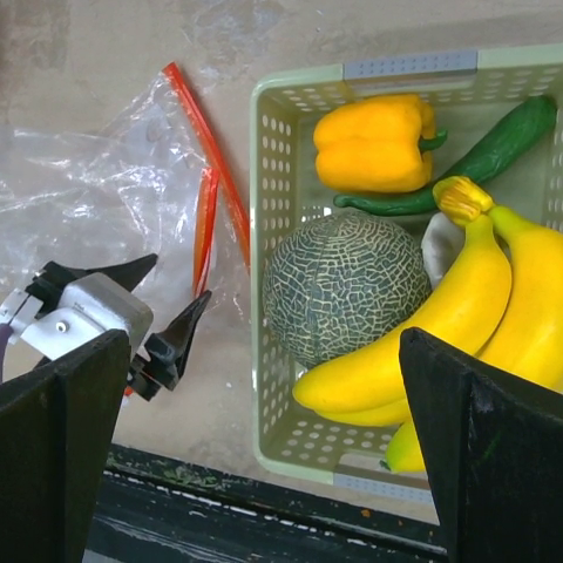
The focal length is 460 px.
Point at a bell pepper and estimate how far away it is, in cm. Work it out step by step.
Pixel: (373, 141)
Opposite edges: (317, 148), (444, 141)
Apparent span = √((444 - 317)² + (148 - 141)²) = 127 px
True span ≈ 8.7 cm
Depth = focal length × true span / apparent span = 460 × 8.7 / 127 = 31.5 cm
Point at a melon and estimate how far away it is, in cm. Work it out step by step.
Pixel: (345, 276)
Opposite edges: (266, 317), (416, 242)
Apparent span = √((416 - 266)² + (317 - 242)²) = 168 px
True span ≈ 11.1 cm
Depth = focal length × true span / apparent span = 460 × 11.1 / 168 = 30.4 cm
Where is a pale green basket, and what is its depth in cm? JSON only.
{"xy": [473, 87], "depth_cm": 30.0}
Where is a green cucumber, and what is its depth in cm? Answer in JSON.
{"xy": [530, 120], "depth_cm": 30.7}
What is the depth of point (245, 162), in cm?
41.4
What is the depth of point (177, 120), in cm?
43.0
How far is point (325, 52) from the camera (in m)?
0.38
